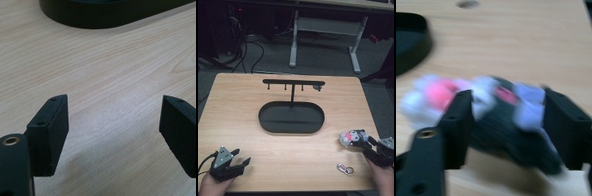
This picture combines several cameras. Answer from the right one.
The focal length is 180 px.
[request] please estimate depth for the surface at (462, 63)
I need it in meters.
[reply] 0.25 m
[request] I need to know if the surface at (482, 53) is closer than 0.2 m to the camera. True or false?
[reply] false
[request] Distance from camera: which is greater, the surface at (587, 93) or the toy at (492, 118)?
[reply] the surface at (587, 93)
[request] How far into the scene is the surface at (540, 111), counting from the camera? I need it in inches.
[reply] 4 in
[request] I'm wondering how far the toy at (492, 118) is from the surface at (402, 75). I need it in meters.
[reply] 0.18 m
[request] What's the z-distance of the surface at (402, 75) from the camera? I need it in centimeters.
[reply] 24 cm
